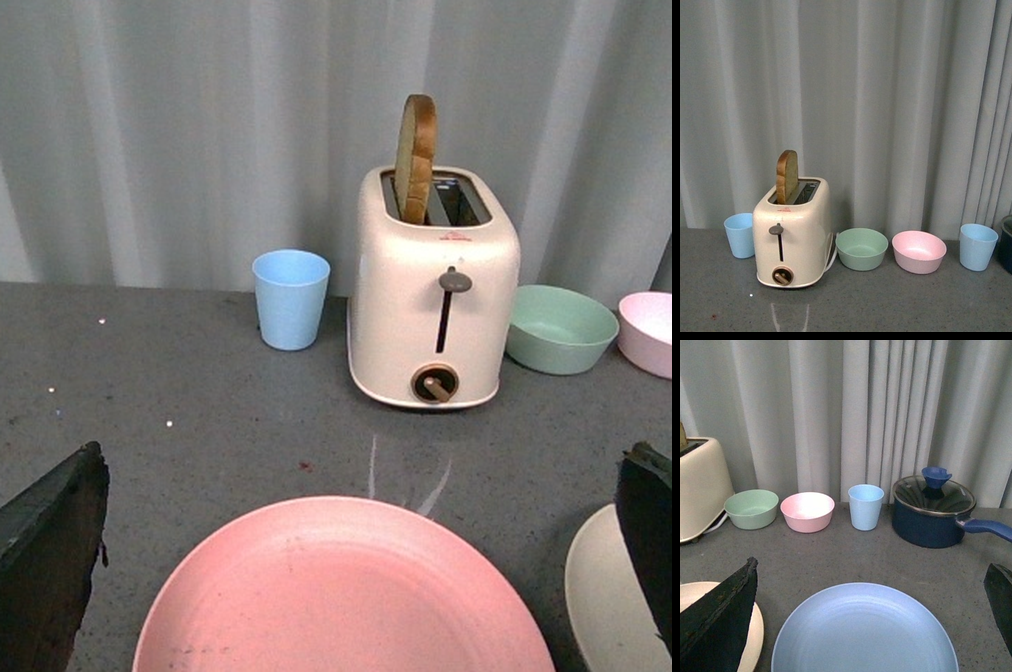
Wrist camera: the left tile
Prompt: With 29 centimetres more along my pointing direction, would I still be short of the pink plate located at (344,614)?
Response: No

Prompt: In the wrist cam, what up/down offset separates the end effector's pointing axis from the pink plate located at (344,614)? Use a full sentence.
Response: The tool-frame vertical offset from the gripper line to the pink plate located at (344,614) comes out to 27.6 centimetres down.

